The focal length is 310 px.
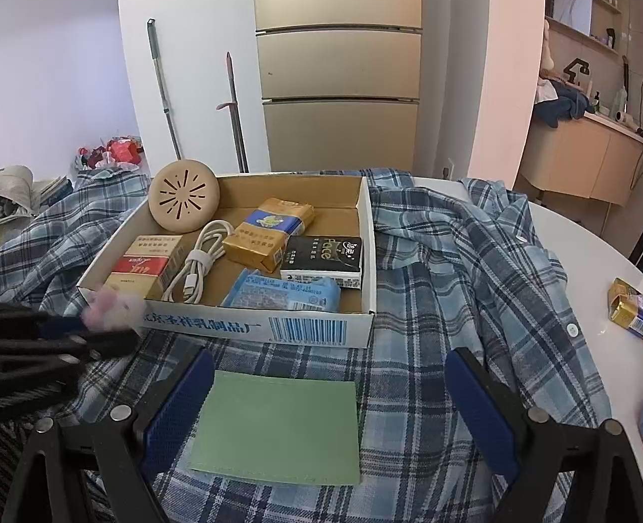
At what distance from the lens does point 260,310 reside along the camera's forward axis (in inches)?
7.19

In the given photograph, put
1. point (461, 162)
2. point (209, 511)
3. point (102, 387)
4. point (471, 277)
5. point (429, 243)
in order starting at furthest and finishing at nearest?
1. point (461, 162)
2. point (429, 243)
3. point (471, 277)
4. point (102, 387)
5. point (209, 511)

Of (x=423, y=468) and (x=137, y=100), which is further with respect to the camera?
(x=137, y=100)

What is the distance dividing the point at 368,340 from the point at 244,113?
1.53 m

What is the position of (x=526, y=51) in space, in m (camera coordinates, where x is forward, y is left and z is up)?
(0.723, -0.729, 0.756)

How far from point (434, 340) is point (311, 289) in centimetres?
9.6

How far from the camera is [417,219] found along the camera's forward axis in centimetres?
29.6

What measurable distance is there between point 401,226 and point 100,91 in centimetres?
336.8

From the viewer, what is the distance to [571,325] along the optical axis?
187 mm

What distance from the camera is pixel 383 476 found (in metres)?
0.14

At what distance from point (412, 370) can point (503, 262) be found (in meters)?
0.11

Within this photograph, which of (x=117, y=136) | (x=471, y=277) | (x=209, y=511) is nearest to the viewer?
(x=209, y=511)

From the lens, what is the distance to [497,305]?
0.657ft

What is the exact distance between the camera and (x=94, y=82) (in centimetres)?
201.4

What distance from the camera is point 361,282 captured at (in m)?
0.24

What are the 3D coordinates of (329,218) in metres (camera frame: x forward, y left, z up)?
(0.321, -0.008, 0.045)

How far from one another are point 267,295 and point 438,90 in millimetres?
1504

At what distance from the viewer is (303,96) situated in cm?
90.2

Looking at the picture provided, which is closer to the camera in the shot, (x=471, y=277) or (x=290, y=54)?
(x=471, y=277)

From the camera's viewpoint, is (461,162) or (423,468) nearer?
(423,468)

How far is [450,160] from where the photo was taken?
50.65 inches

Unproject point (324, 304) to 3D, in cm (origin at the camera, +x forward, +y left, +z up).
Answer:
(20.2, -0.2, -2.8)

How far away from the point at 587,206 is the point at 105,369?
2.43 m
